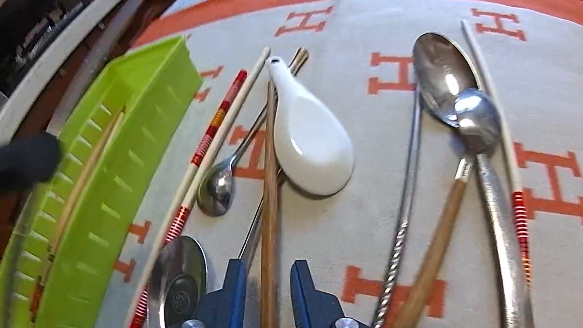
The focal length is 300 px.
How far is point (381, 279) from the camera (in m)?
0.12
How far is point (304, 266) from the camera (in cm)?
11.1
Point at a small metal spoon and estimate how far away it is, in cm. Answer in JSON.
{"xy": [220, 185], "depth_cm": 17.5}
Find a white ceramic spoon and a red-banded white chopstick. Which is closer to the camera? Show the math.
White ceramic spoon: pixel (312, 137), depth ≈ 14.6 cm
Red-banded white chopstick: pixel (211, 142), depth ≈ 19.8 cm
Comparison: 14.6 < 19.8
Closer to the camera: white ceramic spoon
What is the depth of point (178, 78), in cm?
21.7
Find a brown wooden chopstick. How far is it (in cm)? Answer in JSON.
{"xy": [269, 214], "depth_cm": 14.7}
